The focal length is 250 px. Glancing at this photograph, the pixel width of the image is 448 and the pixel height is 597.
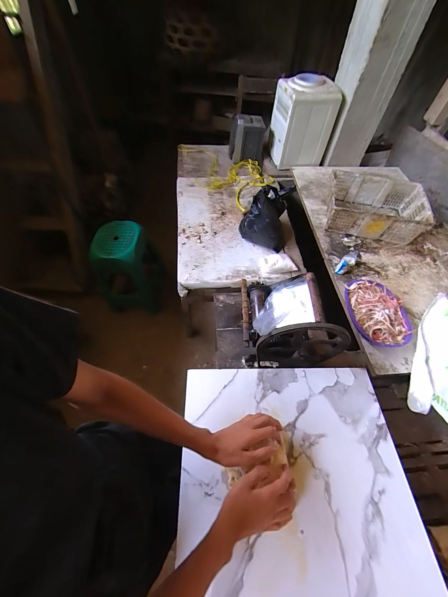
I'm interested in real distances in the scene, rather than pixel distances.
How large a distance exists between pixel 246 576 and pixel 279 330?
18.81 inches

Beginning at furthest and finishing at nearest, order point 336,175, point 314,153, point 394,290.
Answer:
point 314,153 > point 336,175 > point 394,290

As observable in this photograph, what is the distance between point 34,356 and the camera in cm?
25.4

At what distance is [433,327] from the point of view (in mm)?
908

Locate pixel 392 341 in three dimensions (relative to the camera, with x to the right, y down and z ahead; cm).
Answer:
(62.8, 16.0, 91.6)

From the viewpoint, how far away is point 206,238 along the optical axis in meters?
1.284

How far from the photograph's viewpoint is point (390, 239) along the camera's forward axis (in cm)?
129.7

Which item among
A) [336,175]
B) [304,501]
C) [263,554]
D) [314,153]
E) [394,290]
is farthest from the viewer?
[314,153]

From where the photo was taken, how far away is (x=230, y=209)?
1.458 m

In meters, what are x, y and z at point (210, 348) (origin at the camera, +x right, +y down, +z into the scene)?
(-0.083, 0.313, 1.537)

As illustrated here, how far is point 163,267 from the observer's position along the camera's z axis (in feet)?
5.791

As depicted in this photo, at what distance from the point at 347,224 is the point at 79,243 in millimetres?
1573

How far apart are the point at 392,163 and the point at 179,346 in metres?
2.012

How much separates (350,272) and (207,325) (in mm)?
889

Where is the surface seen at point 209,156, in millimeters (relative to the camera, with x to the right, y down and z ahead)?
(-104, -1049, 1822)

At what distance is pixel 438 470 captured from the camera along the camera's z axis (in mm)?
895

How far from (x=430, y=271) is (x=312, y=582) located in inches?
51.28

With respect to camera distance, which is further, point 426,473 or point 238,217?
point 238,217

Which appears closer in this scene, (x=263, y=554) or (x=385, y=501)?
(x=263, y=554)

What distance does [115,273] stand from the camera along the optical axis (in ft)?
5.266

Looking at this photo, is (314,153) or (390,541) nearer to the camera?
(390,541)

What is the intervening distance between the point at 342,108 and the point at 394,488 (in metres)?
1.867

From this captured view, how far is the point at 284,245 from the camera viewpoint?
1.278 m
